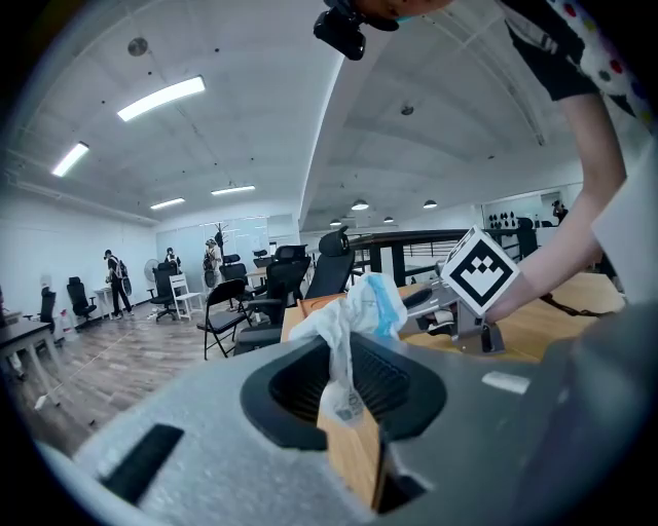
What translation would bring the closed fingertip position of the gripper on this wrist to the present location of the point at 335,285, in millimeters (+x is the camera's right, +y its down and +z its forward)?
(2, 84, 708)

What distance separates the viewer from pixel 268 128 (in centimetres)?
265.4

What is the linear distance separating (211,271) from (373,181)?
6161 millimetres

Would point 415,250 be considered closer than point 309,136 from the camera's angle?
No

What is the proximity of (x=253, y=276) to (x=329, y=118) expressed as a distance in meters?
2.16

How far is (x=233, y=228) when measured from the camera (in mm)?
4602

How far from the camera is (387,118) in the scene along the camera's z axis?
2639 millimetres

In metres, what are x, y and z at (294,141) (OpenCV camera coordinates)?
(-0.979, -2.948, 3.253)

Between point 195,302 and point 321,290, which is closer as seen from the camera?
point 321,290

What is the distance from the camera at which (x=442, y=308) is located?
175 millimetres

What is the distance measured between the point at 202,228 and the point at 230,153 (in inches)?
104.36

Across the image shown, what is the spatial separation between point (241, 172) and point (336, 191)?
12.014 feet

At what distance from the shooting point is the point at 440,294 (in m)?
0.19

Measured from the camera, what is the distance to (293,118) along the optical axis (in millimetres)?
2503

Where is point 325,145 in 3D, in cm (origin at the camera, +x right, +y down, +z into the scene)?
(-10.1, -135.3, 159.3)

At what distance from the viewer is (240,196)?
4.70 metres

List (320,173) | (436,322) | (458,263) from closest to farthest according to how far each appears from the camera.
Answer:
(458,263) < (436,322) < (320,173)

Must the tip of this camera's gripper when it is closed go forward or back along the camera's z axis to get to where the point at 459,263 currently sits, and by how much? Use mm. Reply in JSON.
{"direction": "forward", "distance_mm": 36}

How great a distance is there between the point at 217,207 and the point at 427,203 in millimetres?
7554

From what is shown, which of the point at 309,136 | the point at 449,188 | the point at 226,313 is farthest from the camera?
the point at 449,188

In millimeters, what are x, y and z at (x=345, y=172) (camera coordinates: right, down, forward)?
(406, -2952, 4822)

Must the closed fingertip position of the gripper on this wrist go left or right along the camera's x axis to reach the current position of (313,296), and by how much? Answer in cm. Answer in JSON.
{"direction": "left", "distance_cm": 15.0}

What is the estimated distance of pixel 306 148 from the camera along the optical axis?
359.7 cm

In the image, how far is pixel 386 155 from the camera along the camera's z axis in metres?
4.13

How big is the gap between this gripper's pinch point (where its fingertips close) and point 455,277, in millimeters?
137

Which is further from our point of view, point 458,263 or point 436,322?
point 436,322

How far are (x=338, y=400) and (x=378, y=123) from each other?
4.36 metres
